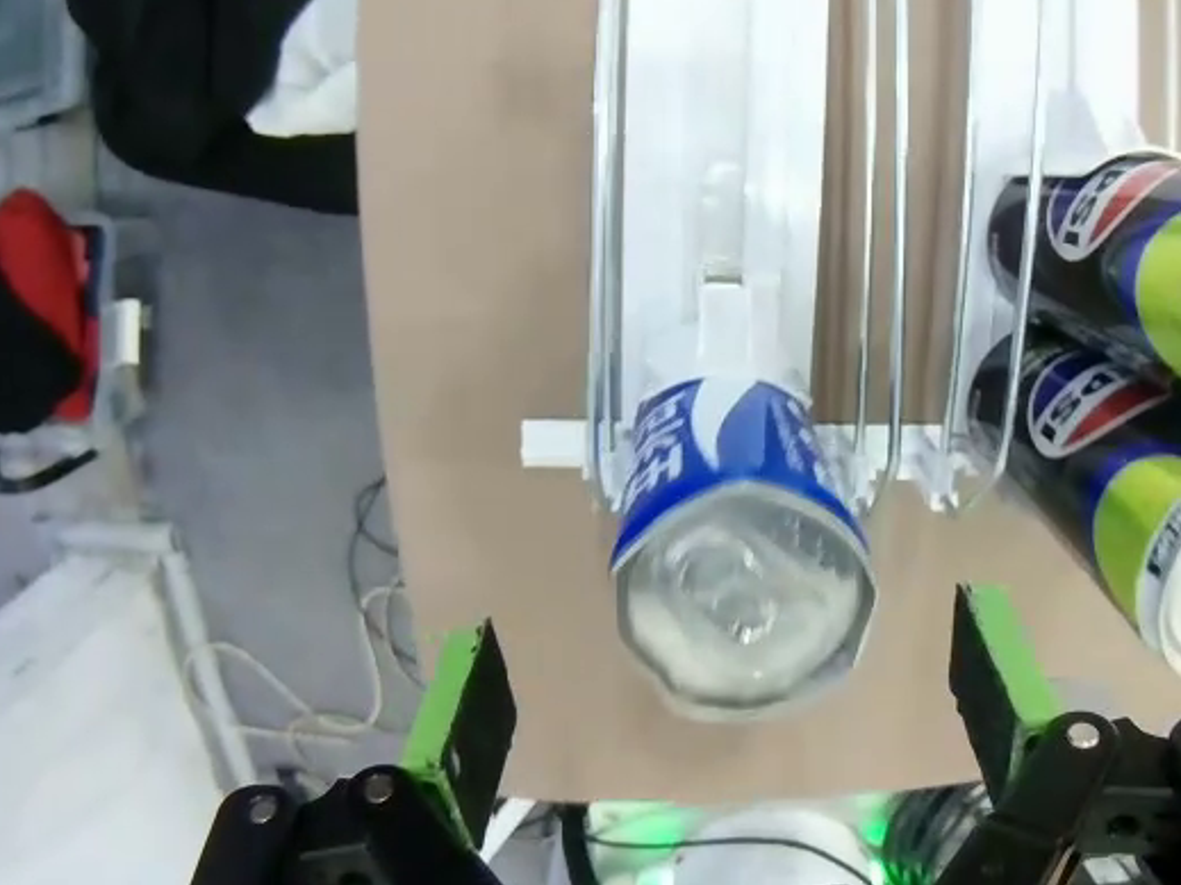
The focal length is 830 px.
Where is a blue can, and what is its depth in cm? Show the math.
Pixel: (742, 563)
Endpoints: (612, 569), (853, 521)
Span in pixels = √((853 − 612)² + (569 − 521)²) = 246 px
Physical span ≈ 4.6 cm
Depth = focal length × physical span / span in pixels = 830 × 4.6 / 246 = 15.5 cm
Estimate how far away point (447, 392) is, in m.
0.291
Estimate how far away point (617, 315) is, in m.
0.281
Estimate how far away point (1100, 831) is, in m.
0.085
